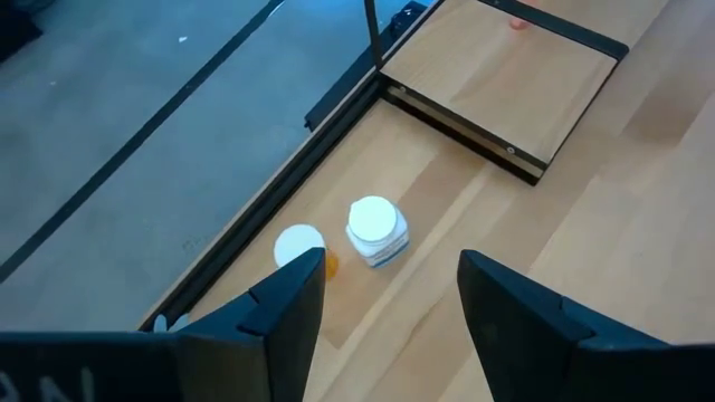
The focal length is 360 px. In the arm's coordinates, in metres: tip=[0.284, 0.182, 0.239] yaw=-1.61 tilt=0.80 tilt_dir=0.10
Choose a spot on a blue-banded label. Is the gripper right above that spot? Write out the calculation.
Blue-banded label: at (389, 250)
Spot straight below the gripper: (411, 338)
Offset right in the picture ≈ -0.015 m
Offset up in the picture ≈ 0.070 m
Picture right, in the arm's axes = (cos(yaw), sin(yaw)) = (cos(-1.61), sin(-1.61)) = (-0.039, -0.999)
Picture up, in the arm's axes = (-sin(yaw), cos(yaw)) = (0.999, -0.039)
Move = offset right · picture right + offset up · picture up = -0.015 · (-0.039, -0.999) + 0.070 · (0.999, -0.039) = (0.071, 0.012) m
New position = tip + move = (0.284, 0.182) + (0.071, 0.012) = (0.355, 0.194) m
Distance to move = √(0.071² + 0.012²) = 0.072 m
Lined up (within 0.02 m)? 0.072 ≥ 0.02, so no
